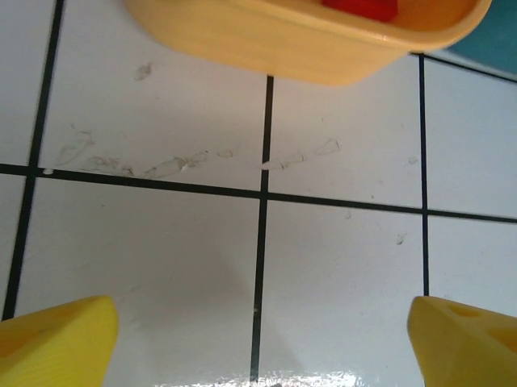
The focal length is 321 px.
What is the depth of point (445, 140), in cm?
19.7
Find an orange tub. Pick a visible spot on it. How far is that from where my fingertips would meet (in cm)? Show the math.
Where the fingertips would meet: at (262, 311), depth ≈ 9.4 cm
Orange tub: at (283, 45), depth ≈ 12.4 cm
Ahead = object depth - fingertip depth = 12.4 - 9.4 = 3.0 cm
Right of the fingertips ≈ 0.9 cm
Down from the fingertips ≈ -9.3 cm
Distance = √(ahead² + right² + down²) = √(3.0² + 0.9² + (-9.3)²) = 9.8 cm
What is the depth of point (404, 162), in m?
0.186
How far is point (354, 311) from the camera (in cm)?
16.5
